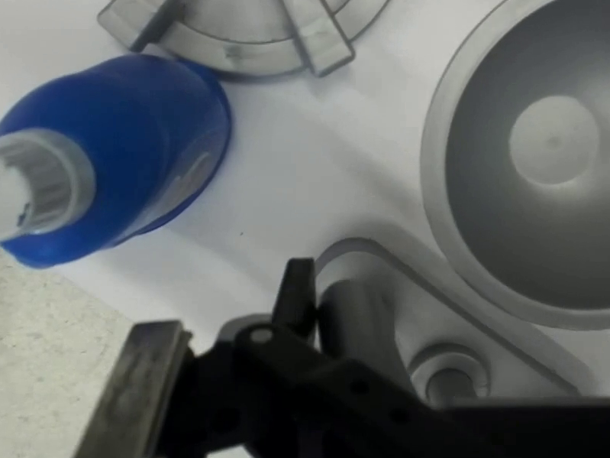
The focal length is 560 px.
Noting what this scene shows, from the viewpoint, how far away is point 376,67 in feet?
0.796

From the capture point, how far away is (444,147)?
0.230 meters

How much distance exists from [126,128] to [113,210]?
24mm

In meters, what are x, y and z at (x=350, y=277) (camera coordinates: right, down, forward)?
(0.019, 0.020, 0.233)

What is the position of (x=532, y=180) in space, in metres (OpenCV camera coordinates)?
(0.107, -0.023, 0.254)

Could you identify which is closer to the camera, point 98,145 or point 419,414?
point 419,414

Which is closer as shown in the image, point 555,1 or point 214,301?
point 555,1

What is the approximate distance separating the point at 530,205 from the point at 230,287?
0.148 m

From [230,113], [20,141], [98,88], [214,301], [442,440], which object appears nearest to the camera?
[442,440]

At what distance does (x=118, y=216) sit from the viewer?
0.531 feet

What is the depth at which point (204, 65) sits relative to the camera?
246 millimetres

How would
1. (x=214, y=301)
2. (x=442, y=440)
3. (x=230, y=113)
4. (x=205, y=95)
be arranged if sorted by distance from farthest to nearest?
(x=214, y=301)
(x=230, y=113)
(x=205, y=95)
(x=442, y=440)

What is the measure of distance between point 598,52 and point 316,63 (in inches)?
4.96

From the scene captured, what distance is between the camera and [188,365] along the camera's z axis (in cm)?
11.3

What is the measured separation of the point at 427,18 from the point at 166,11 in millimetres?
109

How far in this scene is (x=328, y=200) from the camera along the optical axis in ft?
0.851

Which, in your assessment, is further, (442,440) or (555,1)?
(555,1)

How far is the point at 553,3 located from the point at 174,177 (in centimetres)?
16.8

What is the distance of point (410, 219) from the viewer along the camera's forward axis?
0.256 m

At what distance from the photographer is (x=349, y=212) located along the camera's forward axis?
259 millimetres

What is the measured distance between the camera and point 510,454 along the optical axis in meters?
0.078

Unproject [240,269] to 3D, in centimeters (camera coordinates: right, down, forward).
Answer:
(-3.0, 1.9, 27.3)
